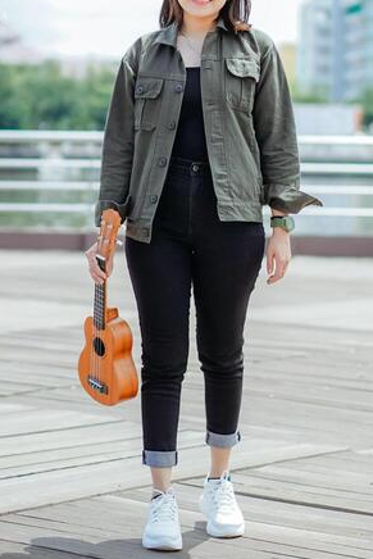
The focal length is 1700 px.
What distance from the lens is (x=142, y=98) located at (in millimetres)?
4393

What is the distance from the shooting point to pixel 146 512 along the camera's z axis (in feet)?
15.9

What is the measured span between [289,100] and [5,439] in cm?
203

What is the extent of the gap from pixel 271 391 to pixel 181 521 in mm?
2421

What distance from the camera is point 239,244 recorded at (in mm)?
4384

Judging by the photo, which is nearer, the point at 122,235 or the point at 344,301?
the point at 122,235

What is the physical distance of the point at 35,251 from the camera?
15.9 meters

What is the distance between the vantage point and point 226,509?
456 centimetres

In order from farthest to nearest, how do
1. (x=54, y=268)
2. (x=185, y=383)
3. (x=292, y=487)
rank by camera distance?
(x=54, y=268), (x=185, y=383), (x=292, y=487)

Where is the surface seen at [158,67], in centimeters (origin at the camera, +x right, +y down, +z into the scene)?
(-7, -55, 439)

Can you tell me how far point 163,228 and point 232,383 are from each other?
0.49 m

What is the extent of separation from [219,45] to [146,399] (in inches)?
37.5

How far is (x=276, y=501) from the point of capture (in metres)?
4.99

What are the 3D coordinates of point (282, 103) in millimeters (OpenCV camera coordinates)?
(255, -467, 4494)

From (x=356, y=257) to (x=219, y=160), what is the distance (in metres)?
11.4

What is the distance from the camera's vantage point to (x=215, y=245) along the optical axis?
4369mm

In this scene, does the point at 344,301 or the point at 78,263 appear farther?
the point at 78,263

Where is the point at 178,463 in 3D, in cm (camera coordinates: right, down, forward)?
(-2, 60, 563)

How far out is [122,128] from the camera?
4443 millimetres

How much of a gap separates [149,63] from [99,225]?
0.44 metres

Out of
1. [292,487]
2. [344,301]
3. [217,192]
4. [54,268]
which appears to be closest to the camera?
[217,192]

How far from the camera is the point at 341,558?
433 centimetres

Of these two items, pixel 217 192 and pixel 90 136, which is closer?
pixel 217 192
